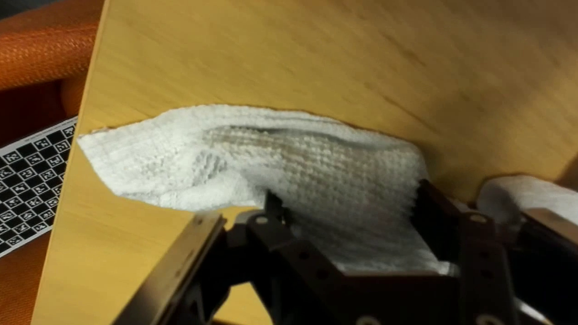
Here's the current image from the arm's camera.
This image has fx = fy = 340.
Question: How much distance separates the camera from the table at pixel [103, 245] in centimetres? Just the number.
Answer: 26.8

Question: Tell me the distance between the table at pixel [103, 245] and the spot at [162, 128]. I need it in centimetres. Just the number.
Answer: 15.9

Question: The spot at [162, 128] or the spot at [244, 39]: which one is nearer the camera?
Answer: spot at [244, 39]

Question: From this vantage point, how far off is the spot at [394, 107] in centimetres? Just the number.
Answer: 15.2

Question: What's the straight distance from the spot at [143, 74] over to the spot at [105, 78] in centimetres? Just the number.
Answer: 1.9

